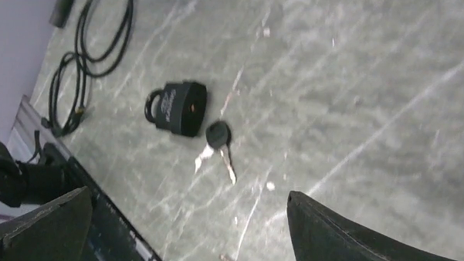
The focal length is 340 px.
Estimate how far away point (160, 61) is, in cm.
41.1
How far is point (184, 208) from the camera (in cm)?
35.0
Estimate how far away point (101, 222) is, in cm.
44.8
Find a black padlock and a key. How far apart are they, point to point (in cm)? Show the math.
Black padlock: at (174, 106), depth: about 34.0 cm
Key: at (218, 132), depth: about 32.7 cm
Offset across the image: about 5.1 cm
Depth offset = 34.0 - 32.7 = 1.3 cm
Total distance = sqrt(offset across the image^2 + depth offset^2) = sqrt(5.1^2 + 1.3^2) = 5.3 cm
